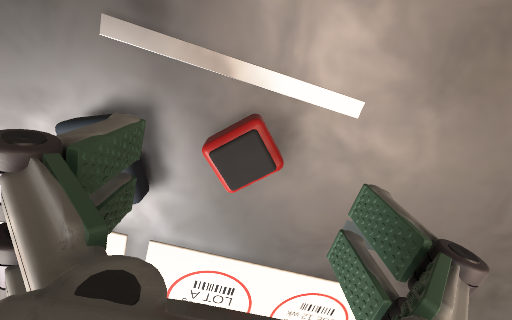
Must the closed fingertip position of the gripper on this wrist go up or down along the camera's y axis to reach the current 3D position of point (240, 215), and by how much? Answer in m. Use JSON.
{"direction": "down", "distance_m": 0.032}

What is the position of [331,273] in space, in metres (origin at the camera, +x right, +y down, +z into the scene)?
(0.079, 0.118, 0.251)

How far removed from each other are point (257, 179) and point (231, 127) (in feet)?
0.141

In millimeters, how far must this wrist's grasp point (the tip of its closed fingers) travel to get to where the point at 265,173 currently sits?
45

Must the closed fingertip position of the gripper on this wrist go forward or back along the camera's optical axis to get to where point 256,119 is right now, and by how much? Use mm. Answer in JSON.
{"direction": "forward", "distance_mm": 38}

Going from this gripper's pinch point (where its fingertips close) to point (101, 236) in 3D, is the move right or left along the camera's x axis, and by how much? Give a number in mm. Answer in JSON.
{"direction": "left", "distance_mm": 25}

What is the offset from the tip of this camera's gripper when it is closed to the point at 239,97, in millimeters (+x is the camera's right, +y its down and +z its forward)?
(-8, -67, 59)

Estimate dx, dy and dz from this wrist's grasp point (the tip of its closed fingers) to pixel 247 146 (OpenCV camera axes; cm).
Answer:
(-0.1, -2.8, 3.5)

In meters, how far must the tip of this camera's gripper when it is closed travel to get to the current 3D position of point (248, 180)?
0.044

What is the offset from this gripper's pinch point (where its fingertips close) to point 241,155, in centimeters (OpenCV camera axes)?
(-0.5, -2.2, 3.7)

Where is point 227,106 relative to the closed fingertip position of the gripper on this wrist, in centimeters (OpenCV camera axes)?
(-1.8, -6.1, 6.1)

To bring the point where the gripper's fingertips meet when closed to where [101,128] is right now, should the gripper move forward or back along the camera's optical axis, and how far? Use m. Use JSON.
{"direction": "back", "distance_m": 0.043}

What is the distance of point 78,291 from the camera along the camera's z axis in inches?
1.27

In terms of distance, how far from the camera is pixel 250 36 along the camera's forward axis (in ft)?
0.565

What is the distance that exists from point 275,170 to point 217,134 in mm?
51

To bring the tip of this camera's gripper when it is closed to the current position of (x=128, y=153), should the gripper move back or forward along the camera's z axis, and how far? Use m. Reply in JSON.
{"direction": "back", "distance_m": 0.025}

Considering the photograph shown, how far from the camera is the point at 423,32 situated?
0.175 metres

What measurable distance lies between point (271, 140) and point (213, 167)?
0.152 feet

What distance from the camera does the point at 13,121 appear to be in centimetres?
18.7

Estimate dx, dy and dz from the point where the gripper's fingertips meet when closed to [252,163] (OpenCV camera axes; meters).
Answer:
(0.002, -0.017, 0.040)
